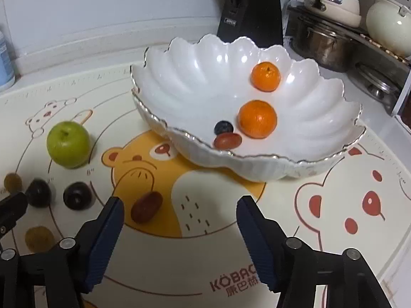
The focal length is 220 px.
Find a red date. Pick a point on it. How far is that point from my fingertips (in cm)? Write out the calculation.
Where the fingertips would meet: at (181, 202), depth ≈ 12.9 cm
Red date: at (145, 207), depth ≈ 17.3 cm
Ahead = object depth − fingertip depth = 17.3 − 12.9 = 4.4 cm
Right of the fingertips ≈ -2.9 cm
Down from the fingertips ≈ 1.7 cm
Total distance = √(ahead² + right² + down²) = √(4.4² + (-2.9)² + 1.7²) = 5.5 cm
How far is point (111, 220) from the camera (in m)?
0.095
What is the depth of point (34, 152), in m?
0.232
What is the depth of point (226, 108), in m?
0.293
